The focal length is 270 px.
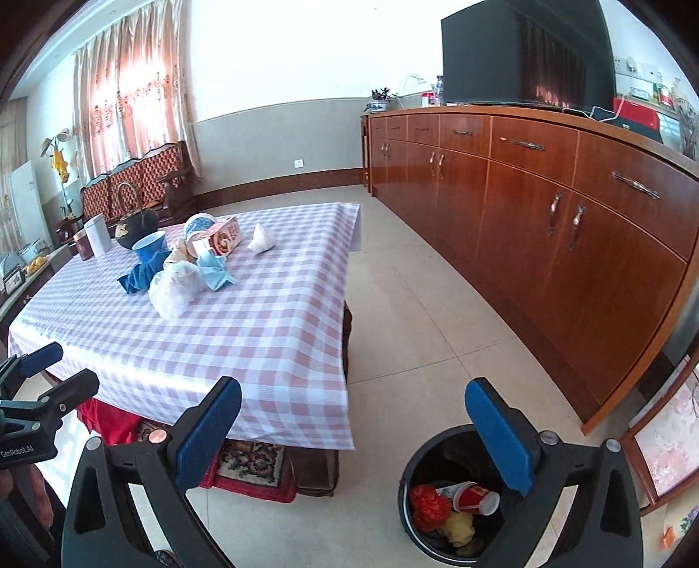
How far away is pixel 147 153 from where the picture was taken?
6.090 ft

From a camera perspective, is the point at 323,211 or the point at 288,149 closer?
the point at 323,211

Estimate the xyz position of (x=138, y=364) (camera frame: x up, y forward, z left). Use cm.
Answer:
(-7.2, 23.0, 24.7)

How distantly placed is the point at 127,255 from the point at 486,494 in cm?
100.4

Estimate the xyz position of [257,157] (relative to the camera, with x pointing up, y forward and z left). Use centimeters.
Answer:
(145.8, 231.7, 96.9)

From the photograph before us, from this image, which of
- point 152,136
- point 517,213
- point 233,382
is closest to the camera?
point 233,382

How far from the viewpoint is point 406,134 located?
53.24 inches

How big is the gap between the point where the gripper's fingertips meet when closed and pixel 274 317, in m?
0.180

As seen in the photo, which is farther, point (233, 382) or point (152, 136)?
point (152, 136)

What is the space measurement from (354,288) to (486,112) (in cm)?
89.5

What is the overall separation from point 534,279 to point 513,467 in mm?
848

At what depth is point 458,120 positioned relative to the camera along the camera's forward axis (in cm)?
86.8

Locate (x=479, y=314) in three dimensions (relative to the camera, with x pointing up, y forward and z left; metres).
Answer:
(-0.050, 0.959, -0.488)

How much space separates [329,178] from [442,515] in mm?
2843

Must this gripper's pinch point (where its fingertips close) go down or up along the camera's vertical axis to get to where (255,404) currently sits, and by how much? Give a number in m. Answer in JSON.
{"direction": "down", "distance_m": 0.056}

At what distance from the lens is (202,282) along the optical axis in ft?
1.113

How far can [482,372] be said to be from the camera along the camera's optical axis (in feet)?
2.434

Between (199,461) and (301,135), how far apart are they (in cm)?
283.0

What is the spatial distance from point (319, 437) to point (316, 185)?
275.9 cm

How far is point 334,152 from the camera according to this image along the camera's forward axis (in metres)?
2.449

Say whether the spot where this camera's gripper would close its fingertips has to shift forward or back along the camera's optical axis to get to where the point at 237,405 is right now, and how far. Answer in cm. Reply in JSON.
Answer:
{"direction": "back", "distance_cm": 2.8}

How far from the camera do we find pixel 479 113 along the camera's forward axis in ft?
2.392

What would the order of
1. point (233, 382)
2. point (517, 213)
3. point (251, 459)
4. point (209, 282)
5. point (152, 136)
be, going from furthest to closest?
1. point (152, 136)
2. point (517, 213)
3. point (251, 459)
4. point (209, 282)
5. point (233, 382)

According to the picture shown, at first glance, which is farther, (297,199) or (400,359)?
(297,199)

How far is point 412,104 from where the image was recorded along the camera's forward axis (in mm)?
1765

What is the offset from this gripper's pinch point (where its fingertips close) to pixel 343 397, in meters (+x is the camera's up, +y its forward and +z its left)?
(-0.043, 0.084, 0.009)

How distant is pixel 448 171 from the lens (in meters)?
1.059
